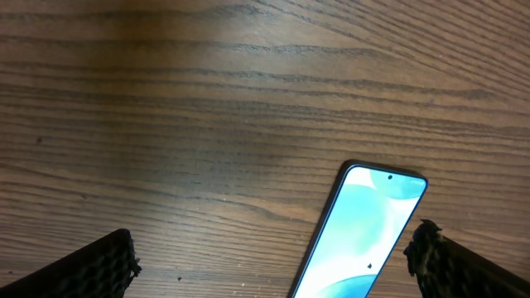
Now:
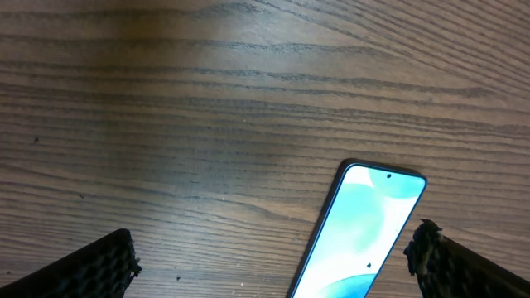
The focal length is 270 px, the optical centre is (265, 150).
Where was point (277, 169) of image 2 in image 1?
[278, 170]
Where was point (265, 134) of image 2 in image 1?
[267, 135]
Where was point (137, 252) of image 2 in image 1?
[138, 252]
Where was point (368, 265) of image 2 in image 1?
[369, 266]
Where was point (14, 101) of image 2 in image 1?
[17, 101]
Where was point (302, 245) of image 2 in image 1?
[303, 246]
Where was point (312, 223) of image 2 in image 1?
[313, 223]
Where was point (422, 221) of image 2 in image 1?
[422, 221]
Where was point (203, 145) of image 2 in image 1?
[205, 146]
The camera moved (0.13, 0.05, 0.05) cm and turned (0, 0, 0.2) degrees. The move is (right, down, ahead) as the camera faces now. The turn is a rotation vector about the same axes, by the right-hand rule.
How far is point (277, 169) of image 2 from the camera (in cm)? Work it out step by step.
Match in image 1: (278, 170)
Lens distortion: small
Corrected for the turn = (278, 170) rotated by (0, 0, -0.2) degrees = (278, 170)
Parallax in x = 278 - 277 = 1 px, too small to triangulate
Depth ≈ 18.9 cm
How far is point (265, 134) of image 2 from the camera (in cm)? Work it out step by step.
Match in image 1: (267, 135)
Lens distortion: small
Corrected for the turn = (267, 135) rotated by (0, 0, -0.2) degrees = (267, 135)
Parallax in x = 267 - 265 = 2 px, too small to triangulate
Depth ≈ 17.7 cm
